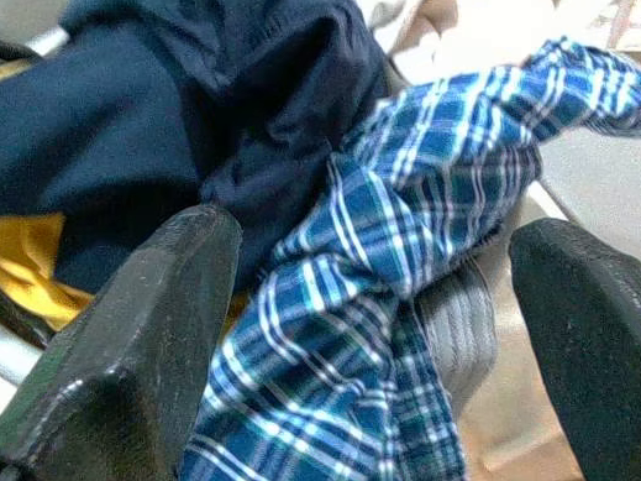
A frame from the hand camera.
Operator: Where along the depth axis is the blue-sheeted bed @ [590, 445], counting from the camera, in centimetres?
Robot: not in the image
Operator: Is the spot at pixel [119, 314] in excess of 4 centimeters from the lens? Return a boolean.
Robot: true
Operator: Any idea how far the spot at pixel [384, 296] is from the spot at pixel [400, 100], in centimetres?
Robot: around 7.2 centimeters
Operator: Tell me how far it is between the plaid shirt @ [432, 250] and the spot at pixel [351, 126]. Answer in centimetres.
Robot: around 5.7 centimeters
